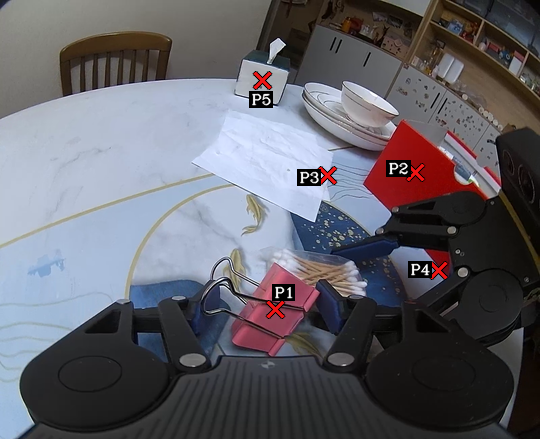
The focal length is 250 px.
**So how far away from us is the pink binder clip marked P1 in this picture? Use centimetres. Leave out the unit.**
14.0

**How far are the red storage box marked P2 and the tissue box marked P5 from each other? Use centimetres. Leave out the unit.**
30.4

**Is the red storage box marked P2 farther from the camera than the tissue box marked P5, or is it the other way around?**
tissue box

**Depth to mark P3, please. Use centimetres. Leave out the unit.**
31.7

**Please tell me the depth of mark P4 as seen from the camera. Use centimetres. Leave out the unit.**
26.4

